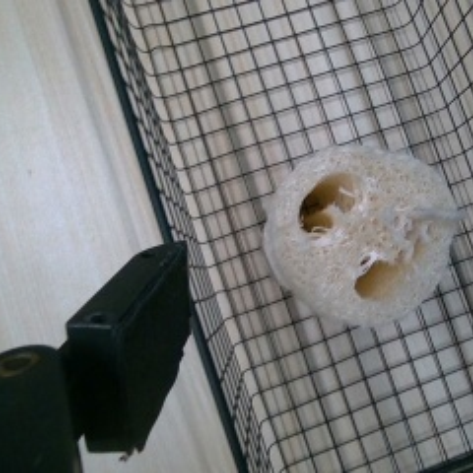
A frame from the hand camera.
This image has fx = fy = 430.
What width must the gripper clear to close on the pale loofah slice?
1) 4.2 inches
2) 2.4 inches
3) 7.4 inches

2

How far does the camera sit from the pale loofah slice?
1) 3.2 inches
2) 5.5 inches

2

